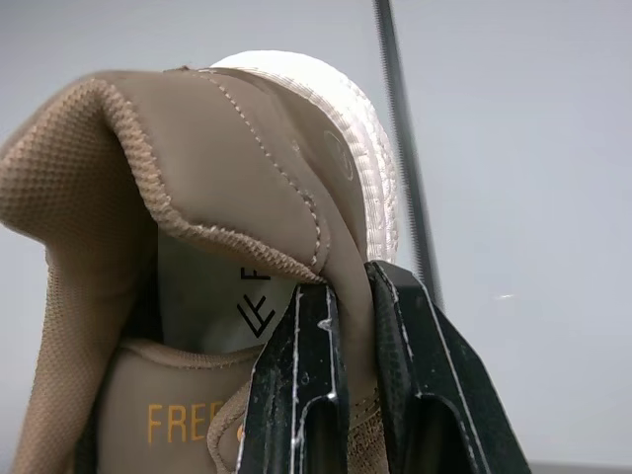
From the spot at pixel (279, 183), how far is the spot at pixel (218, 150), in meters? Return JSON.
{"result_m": 0.014}
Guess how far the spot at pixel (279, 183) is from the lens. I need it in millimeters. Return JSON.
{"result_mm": 77}
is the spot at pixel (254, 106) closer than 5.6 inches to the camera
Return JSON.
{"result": true}
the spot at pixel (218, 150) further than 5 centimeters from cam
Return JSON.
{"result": true}
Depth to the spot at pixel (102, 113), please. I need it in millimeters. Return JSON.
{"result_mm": 61}
